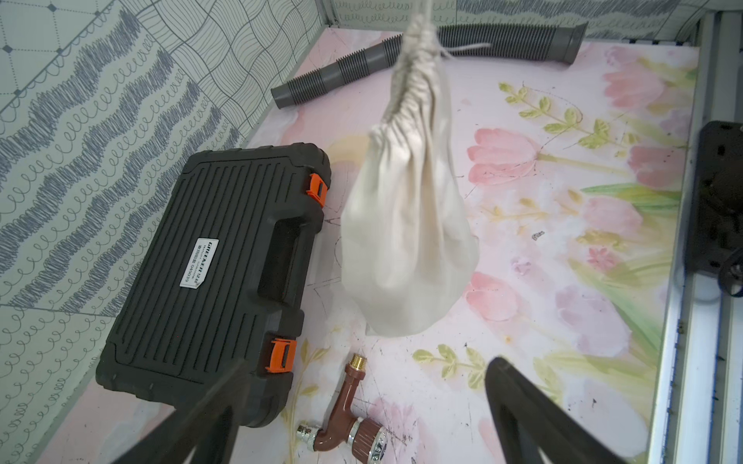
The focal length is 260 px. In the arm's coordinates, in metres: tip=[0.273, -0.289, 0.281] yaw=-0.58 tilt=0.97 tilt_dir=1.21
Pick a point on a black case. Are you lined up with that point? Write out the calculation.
Black case: at (241, 200)
Spot straight below the gripper: (430, 367)
Error right in the picture ~ -0.260 m
Error up in the picture ~ 0.220 m
Picture right, in the arm's axes = (cos(yaw), sin(yaw)) = (cos(-0.58), sin(-0.58)) = (0.836, -0.548)
Picture up, in the arm's axes = (-sin(yaw), cos(yaw)) = (0.548, 0.836)
Move = error right * picture right + error up * picture up = -0.260 * (0.836, -0.548) + 0.220 * (0.548, 0.836) = (-0.097, 0.326) m
Goal = tip + move = (0.273, -0.289) + (-0.097, 0.326) = (0.176, 0.037) m
Length of the move = sqrt((-0.097)**2 + 0.326**2) = 0.340 m
Lined up (within 0.02 m)? 0.340 >= 0.02, so no
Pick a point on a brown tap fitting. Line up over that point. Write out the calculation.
Brown tap fitting: at (357, 430)
Spot straight below the gripper: (430, 367)
Error right in the picture ~ -0.084 m
Error up in the picture ~ -0.058 m
Picture right, in the arm's axes = (cos(yaw), sin(yaw)) = (cos(-0.58), sin(-0.58)) = (0.836, -0.548)
Picture up, in the arm's axes = (-sin(yaw), cos(yaw)) = (0.548, 0.836)
Move = error right * picture right + error up * picture up = -0.084 * (0.836, -0.548) + (-0.058) * (0.548, 0.836) = (-0.102, -0.002) m
Goal = tip + move = (0.273, -0.289) + (-0.102, -0.002) = (0.171, -0.291) m
Length of the move = sqrt((-0.102)**2 + (-0.002)**2) = 0.102 m
Lined up before moving (within 0.02 m)? 0.102 >= 0.02, so no
